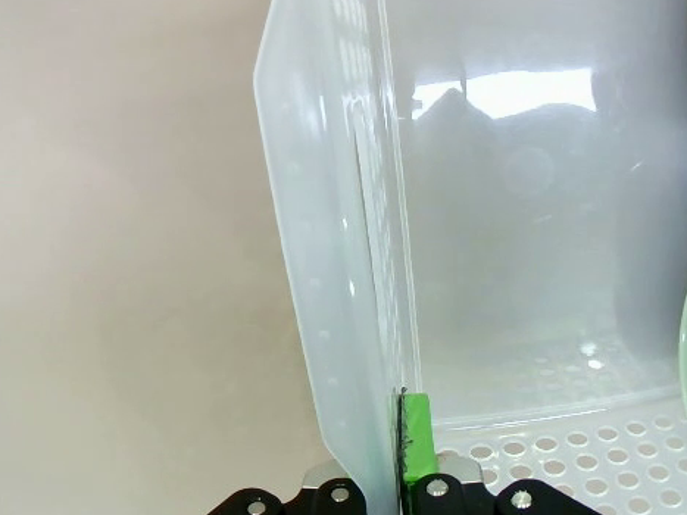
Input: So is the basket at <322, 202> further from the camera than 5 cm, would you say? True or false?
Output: true
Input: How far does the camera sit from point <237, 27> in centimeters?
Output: roughly 16.6 cm
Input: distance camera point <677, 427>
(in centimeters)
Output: roughly 18.8 cm
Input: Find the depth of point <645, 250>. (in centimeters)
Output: roughly 18.9 cm
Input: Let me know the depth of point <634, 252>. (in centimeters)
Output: roughly 19.0 cm
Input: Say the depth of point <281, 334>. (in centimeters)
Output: roughly 20.7 cm
